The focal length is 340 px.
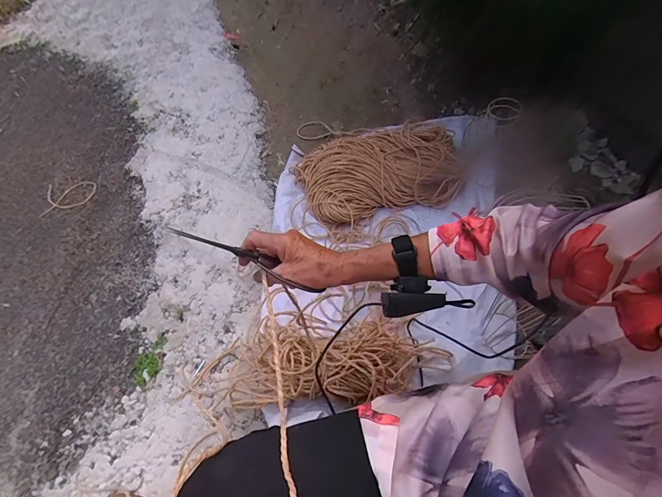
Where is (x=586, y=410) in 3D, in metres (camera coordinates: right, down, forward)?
(0.173, 0.110, 0.229)

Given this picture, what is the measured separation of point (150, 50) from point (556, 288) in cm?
219.0

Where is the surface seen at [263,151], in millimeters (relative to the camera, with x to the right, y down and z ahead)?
(-267, -381, 1328)

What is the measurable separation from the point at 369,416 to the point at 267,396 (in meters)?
0.40

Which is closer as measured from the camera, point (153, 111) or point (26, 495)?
point (26, 495)

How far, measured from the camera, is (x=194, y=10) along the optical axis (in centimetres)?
205.9

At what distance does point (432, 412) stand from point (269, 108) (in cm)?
142.7

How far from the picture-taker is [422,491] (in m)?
0.33

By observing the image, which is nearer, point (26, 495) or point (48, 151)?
point (26, 495)

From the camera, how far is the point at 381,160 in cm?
111.0

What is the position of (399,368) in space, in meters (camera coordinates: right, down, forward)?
(0.148, 0.259, 0.731)

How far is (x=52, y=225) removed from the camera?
116.2cm

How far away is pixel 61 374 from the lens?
0.87m

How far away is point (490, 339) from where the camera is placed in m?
0.82

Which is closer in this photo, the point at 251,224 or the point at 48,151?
the point at 251,224

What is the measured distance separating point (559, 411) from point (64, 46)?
2.67m

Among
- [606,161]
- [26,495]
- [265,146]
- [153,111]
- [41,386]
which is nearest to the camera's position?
[26,495]

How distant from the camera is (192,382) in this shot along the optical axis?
0.84 meters

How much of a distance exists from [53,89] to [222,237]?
1.37m

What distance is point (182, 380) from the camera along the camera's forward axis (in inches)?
33.27

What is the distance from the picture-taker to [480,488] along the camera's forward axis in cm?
27.1

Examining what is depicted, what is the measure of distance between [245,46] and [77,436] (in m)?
1.83

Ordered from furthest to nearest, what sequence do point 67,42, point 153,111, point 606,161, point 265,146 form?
1. point 67,42
2. point 153,111
3. point 265,146
4. point 606,161
